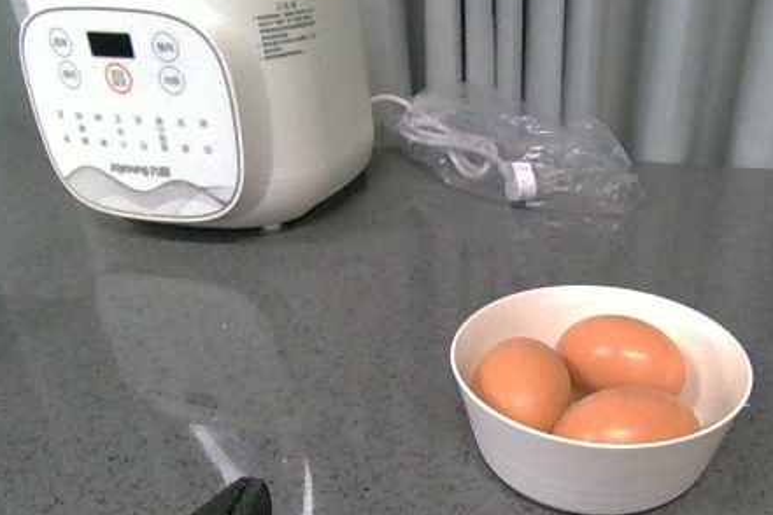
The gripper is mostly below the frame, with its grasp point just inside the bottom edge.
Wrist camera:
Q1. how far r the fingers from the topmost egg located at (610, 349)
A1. ~7.8 inches

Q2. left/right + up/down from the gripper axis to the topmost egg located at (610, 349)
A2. right: 1.7 inches, down: 3.1 inches

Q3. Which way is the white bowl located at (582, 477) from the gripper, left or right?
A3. right

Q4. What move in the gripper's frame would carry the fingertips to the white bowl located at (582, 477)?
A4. right: 1.0 inches, down: 3.5 inches, forward: 4.3 inches

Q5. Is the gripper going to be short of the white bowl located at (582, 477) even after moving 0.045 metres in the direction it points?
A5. yes

